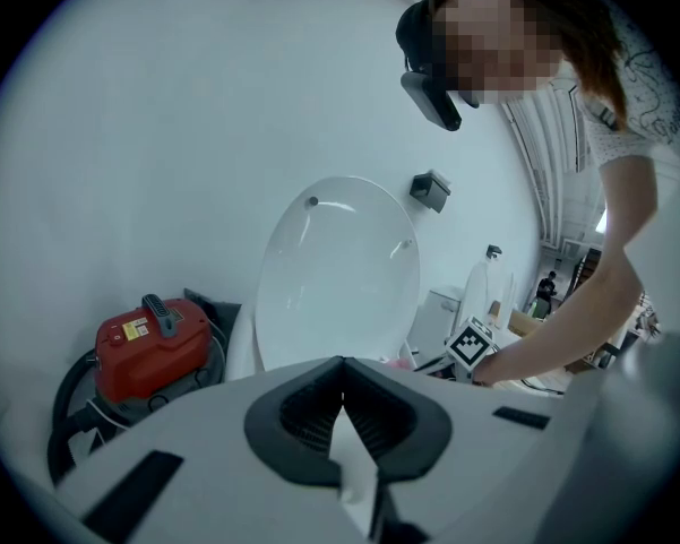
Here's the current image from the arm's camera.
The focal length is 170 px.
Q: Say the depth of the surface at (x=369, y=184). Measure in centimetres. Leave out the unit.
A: 33
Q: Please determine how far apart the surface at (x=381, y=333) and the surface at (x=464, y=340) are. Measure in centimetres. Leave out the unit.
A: 19
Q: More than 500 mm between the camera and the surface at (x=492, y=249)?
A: Yep
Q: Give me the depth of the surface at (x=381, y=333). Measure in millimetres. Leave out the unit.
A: 392
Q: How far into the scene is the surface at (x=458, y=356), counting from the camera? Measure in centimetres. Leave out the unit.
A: 25
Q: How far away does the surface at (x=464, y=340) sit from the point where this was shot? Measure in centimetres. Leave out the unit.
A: 25
